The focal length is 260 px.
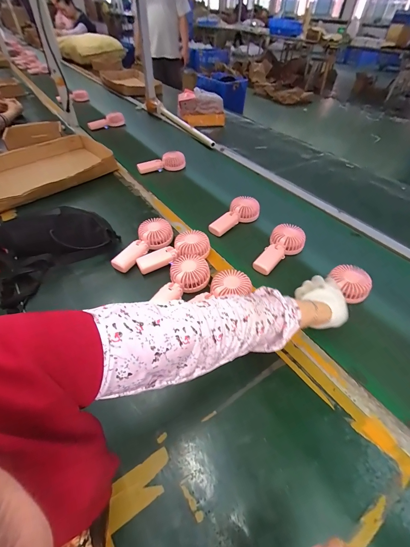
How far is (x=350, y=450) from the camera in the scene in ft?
1.24

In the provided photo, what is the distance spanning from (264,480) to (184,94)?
56.87 inches

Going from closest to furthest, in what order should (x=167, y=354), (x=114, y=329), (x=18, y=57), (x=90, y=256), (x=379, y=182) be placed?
(x=114, y=329) → (x=167, y=354) → (x=90, y=256) → (x=379, y=182) → (x=18, y=57)

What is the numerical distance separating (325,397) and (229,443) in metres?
0.18

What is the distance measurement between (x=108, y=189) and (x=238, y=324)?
70.8cm

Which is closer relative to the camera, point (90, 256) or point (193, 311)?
point (193, 311)

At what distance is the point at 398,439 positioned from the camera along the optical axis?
1.273 feet

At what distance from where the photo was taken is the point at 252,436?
38.7 centimetres

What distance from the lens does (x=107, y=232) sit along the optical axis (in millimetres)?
636

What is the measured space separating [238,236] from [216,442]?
50.5 centimetres

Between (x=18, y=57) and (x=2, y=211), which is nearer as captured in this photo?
(x=2, y=211)

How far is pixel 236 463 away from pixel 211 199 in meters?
0.91

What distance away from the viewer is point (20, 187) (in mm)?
889

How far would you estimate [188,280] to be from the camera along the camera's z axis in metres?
0.56

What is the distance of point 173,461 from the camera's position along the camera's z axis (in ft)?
1.20

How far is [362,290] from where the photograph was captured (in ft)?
1.82

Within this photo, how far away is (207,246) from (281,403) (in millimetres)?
370

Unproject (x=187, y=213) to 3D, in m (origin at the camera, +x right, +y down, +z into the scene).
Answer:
(-0.073, -0.257, 1.096)

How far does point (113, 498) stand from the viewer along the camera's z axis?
33.3 cm

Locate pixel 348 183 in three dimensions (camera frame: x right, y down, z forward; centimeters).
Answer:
(55.3, -34.9, 99.4)

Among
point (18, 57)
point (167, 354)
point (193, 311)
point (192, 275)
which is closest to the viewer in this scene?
point (167, 354)

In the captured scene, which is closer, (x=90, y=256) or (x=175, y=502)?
(x=175, y=502)

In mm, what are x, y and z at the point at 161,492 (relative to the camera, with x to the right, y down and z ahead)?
(-58, 291, 341)
